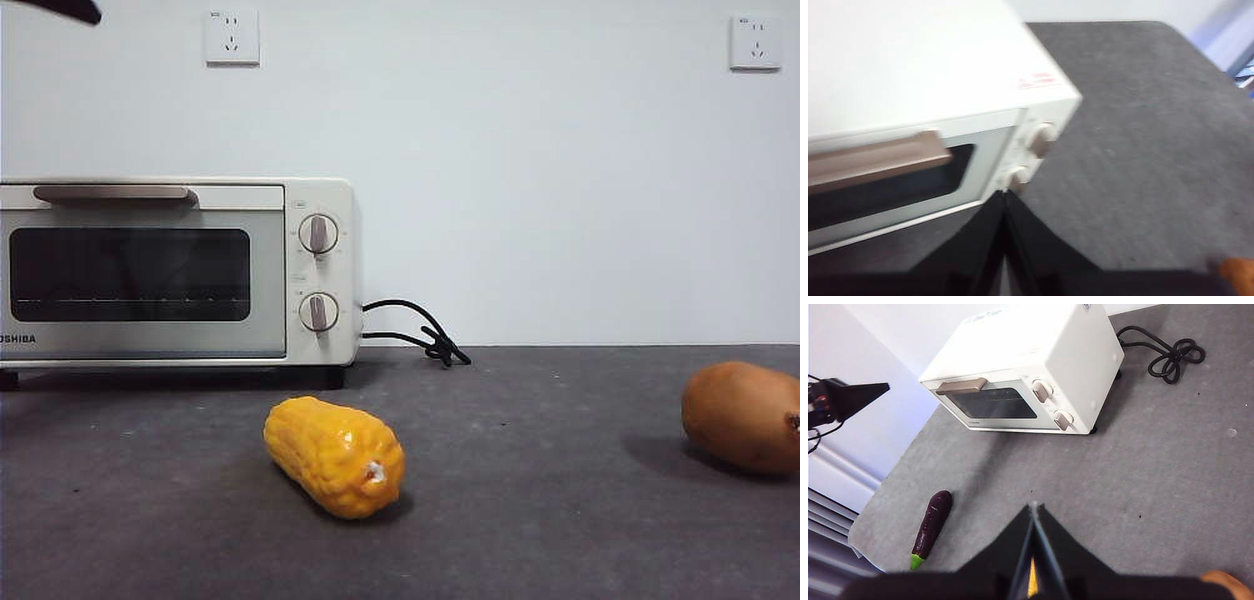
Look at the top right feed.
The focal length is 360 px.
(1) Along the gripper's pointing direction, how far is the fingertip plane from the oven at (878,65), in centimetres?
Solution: 18.6
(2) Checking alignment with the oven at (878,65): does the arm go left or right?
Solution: left
